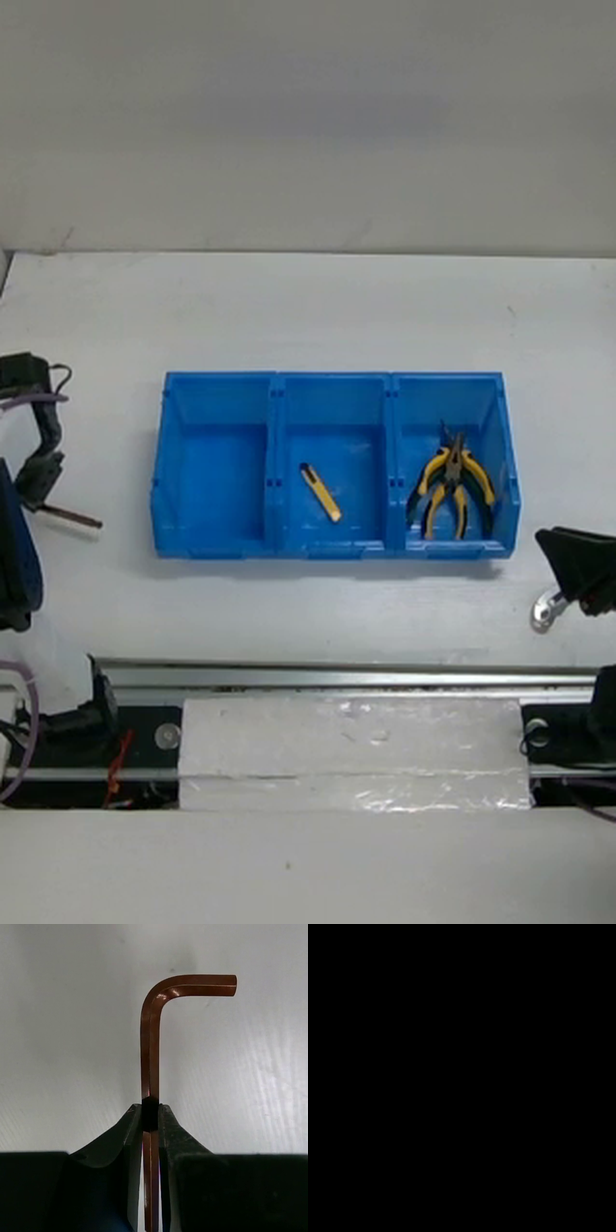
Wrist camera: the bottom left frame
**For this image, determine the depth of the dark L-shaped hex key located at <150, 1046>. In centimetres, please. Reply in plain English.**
The distance between the lens and the dark L-shaped hex key located at <150, 1046> is 13.2 cm.

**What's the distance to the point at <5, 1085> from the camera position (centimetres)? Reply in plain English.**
The camera sees the point at <5, 1085> at a depth of 20.7 cm.

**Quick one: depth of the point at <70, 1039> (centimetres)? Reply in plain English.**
Seen from the camera, the point at <70, 1039> lies at a depth of 18.9 cm.

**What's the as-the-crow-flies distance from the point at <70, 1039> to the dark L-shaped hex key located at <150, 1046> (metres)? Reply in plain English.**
From the point at <70, 1039> to the dark L-shaped hex key located at <150, 1046> it is 0.084 m.

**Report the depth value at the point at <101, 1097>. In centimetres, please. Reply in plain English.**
In camera coordinates, the point at <101, 1097> has a depth of 20.0 cm.

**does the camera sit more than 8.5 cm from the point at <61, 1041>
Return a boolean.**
True

